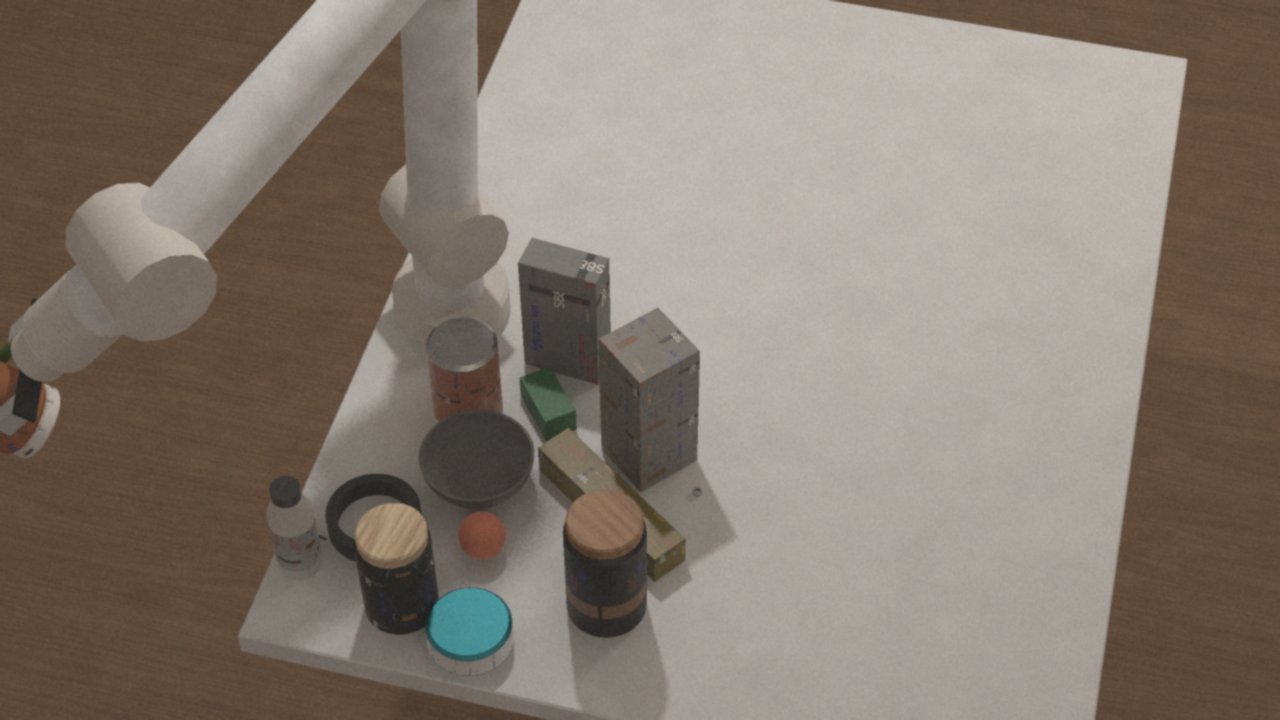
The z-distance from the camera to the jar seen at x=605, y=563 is 6.7 feet.
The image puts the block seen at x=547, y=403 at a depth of 7.5 feet.
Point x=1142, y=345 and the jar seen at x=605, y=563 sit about 2.3 feet from each other.
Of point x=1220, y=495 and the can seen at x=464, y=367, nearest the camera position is the can seen at x=464, y=367.
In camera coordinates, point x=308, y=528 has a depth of 7.0 feet.
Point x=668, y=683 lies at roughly 6.9 feet from the camera.
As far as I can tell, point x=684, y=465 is 7.4 feet from the camera.
